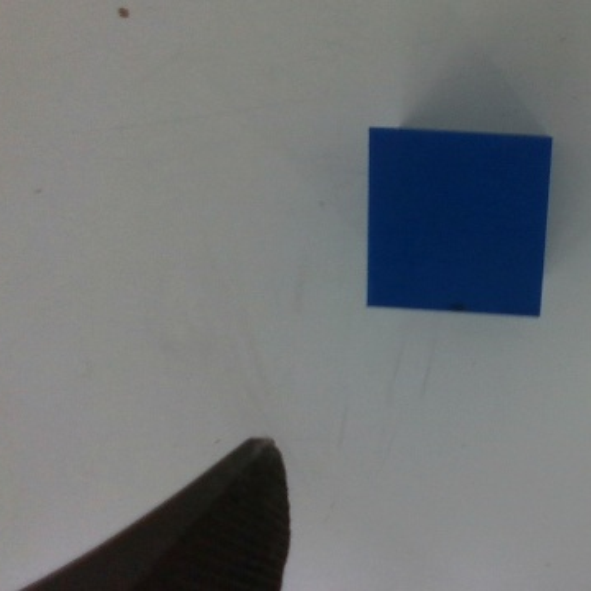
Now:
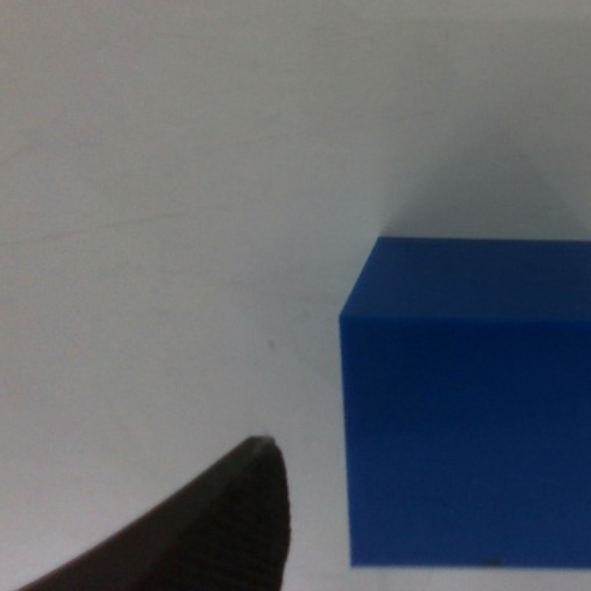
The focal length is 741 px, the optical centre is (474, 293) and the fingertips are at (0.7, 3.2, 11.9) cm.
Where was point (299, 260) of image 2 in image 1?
[345, 142]
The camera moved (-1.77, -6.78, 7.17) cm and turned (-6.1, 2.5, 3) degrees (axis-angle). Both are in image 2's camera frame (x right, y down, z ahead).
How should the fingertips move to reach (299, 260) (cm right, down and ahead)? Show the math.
In image 1: (345, 142)
Lens distortion: small
With the camera's turn undone = (345, 142) rotated by (6.1, -2.5, -3) degrees = (297, 64)
Disparity in y = 64 - 260 = -196 px
Pixels from centre = 64 - 293 = -229 px
Depth = (focal length × move down - pixels from centre × move ahead) / disparity = (741 × (-6.78) - (-229) × 7.17) / (-196) = (-5023.98 - (-1641.93)) / (-196) = -3382.05 / (-196) = 17.3 cm
Right of the camera = (x - centre x) × depth / focal length = (299 - 474) × 17.3 / 741 = -4.1 cm
Down from the camera = (y - centre y) × depth / focal length = (260 - 293) × 17.3 / 741 = -0.8 cm
Offset = (right, down, depth) - fingertips = (-4.1, -0.8, 17.3) - (0.7, 3.2, 11.9) = (-4.8, -4.0, 5.4) cm
Would the fingertips close on that exact spot? no
